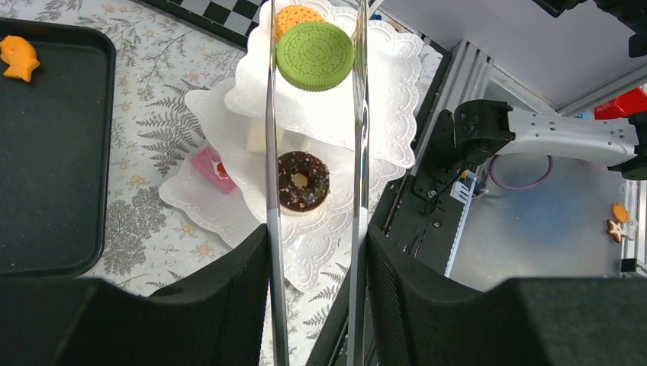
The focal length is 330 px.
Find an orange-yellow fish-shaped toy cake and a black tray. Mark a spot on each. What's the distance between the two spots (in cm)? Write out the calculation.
Orange-yellow fish-shaped toy cake: pixel (19, 52), depth ≈ 42.7 cm
Black tray: pixel (55, 108), depth ≈ 43.5 cm
Offset across the image ≈ 8.1 cm
Depth offset = 43.5 - 42.7 = 0.8 cm
Total distance = √(offset across the image² + depth offset²) = √(8.1² + 0.8²) = 8.1 cm
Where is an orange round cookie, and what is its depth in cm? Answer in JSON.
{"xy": [286, 17], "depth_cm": 26.8}
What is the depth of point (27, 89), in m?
0.432
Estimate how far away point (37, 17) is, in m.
0.464
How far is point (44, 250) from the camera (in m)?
0.386
